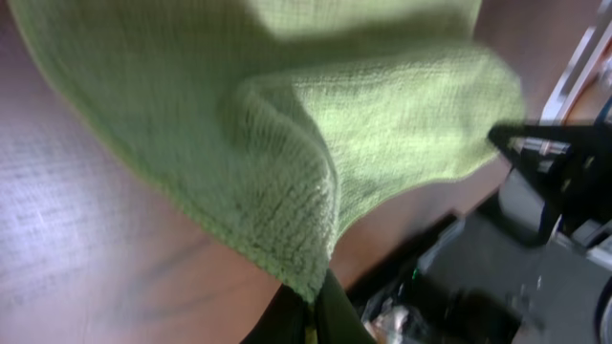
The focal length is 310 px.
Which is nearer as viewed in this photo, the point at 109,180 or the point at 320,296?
the point at 320,296

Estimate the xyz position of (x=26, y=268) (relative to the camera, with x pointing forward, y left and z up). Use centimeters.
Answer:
(13.0, 11.9, -4.0)

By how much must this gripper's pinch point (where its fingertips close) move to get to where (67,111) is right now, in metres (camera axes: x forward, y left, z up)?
(0.017, 0.087, 0.056)

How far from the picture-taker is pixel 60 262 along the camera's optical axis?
139mm

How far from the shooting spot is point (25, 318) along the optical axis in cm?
14.0

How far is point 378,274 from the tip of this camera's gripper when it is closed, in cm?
37.4

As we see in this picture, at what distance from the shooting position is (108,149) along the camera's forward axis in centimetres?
12.9

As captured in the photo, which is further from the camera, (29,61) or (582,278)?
(582,278)

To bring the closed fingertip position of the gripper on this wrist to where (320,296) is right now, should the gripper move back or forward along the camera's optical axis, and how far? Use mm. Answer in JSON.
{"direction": "back", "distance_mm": 23}

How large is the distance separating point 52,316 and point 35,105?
106mm

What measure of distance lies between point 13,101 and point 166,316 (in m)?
0.157

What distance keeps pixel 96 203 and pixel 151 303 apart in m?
0.085

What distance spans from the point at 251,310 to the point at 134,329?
105 mm

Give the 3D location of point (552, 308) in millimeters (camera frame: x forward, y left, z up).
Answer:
(2456, -1950, -1086)

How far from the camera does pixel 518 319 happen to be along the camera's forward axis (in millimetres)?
384

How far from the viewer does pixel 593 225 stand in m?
0.210

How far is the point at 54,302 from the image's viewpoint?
5.73 inches

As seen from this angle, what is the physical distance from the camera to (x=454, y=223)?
0.562 m

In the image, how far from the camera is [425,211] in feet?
1.558

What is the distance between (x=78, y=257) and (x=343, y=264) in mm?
270

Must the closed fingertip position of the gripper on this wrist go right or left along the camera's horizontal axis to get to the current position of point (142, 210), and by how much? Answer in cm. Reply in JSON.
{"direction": "left", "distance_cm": 8.2}

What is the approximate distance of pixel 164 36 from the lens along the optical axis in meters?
0.119

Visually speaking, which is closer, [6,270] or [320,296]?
[320,296]

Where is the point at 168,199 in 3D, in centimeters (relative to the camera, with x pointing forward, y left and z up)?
(16.1, 7.3, -1.4)

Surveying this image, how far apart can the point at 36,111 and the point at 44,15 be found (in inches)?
1.27

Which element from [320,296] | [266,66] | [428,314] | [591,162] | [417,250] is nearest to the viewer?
[320,296]

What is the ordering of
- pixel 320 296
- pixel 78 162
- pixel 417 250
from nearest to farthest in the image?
1. pixel 320 296
2. pixel 78 162
3. pixel 417 250
